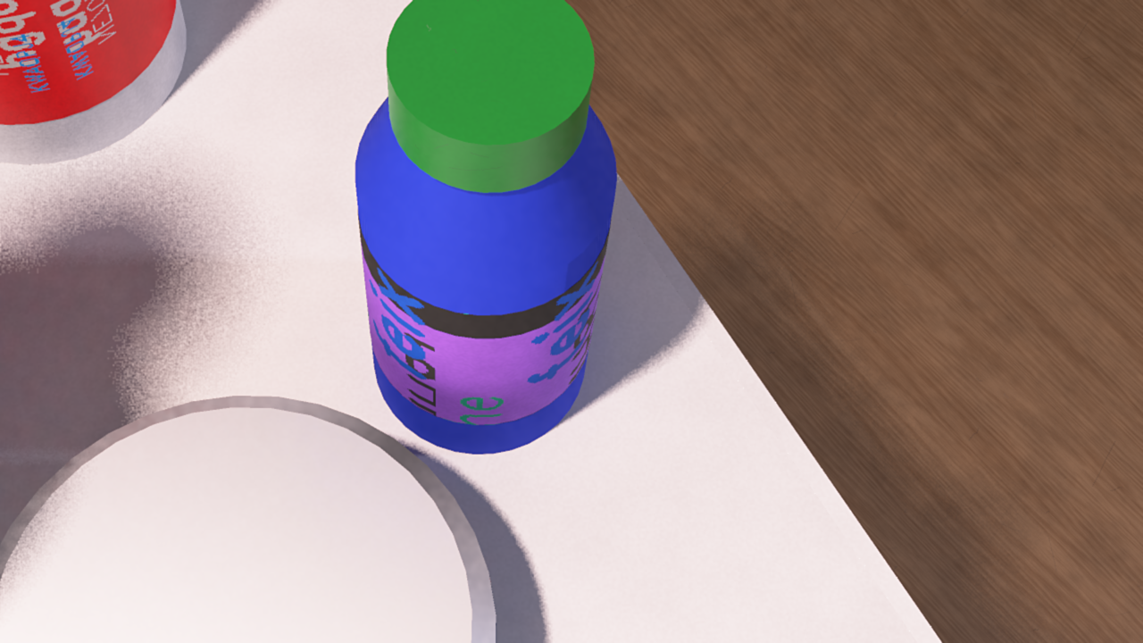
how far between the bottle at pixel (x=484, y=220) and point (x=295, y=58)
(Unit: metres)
roughly 0.126m

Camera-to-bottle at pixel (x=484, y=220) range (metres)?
roughly 0.247m

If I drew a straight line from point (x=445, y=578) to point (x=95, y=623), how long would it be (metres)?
roughly 0.056m

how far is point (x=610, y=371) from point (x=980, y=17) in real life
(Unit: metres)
roughly 1.809m

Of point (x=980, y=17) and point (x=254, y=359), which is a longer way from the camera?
point (x=980, y=17)

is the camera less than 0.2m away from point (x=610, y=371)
no

